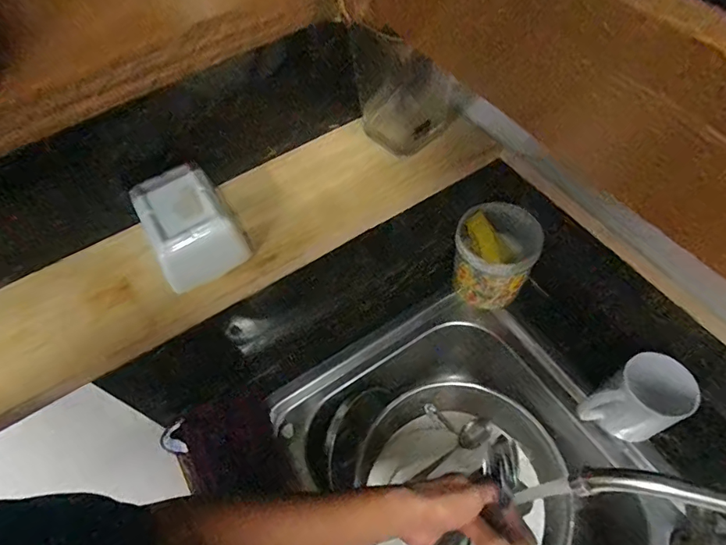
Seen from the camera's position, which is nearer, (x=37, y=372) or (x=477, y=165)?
(x=37, y=372)

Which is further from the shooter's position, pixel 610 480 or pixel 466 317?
pixel 466 317

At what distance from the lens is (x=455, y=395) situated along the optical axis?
29.19 inches

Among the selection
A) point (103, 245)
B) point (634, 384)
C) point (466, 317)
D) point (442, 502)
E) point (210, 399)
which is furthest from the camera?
point (466, 317)

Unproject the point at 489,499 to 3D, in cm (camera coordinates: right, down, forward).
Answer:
(13.6, 24.3, 48.9)

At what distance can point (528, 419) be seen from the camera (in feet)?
2.347

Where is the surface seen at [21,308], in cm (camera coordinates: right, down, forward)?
(-25.6, 2.7, 34.3)

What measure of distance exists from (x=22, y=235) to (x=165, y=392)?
0.336 meters

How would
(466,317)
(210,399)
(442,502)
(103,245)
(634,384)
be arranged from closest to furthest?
1. (103,245)
2. (442,502)
3. (634,384)
4. (210,399)
5. (466,317)

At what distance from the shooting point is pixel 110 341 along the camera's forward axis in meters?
0.321

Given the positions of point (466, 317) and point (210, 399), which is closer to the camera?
point (210, 399)

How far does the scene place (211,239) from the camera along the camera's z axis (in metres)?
0.321

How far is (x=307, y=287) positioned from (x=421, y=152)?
0.319 meters

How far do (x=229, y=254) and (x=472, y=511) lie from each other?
0.366 m

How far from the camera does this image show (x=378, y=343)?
2.274 ft

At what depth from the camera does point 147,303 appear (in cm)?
33.5

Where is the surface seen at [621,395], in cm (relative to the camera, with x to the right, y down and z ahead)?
(30.8, 14.6, 54.4)

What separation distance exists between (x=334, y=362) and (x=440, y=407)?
20.1 centimetres

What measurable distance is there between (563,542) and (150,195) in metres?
0.658

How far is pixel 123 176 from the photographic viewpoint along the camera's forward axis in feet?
1.101

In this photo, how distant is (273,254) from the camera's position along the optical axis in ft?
1.140

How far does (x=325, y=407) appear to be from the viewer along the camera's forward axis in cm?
66.5

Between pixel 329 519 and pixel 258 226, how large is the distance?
11.14 inches
